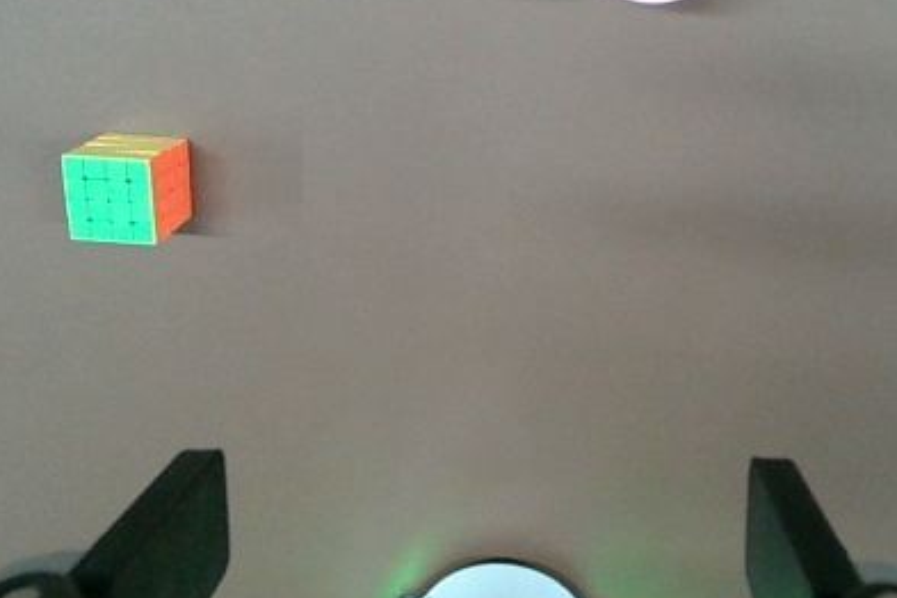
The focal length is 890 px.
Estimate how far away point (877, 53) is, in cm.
58.8
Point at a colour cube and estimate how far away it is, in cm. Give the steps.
Pixel: (128, 183)
Endpoints: (126, 135), (126, 243)
Span in the image = 243 - 135 = 108 px
Physical span: about 7.4 cm
Distance = focal length * physical span / span in the image = 890 * 7.4 / 108 = 61.0 cm
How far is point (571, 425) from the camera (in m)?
0.677
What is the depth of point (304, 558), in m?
0.723
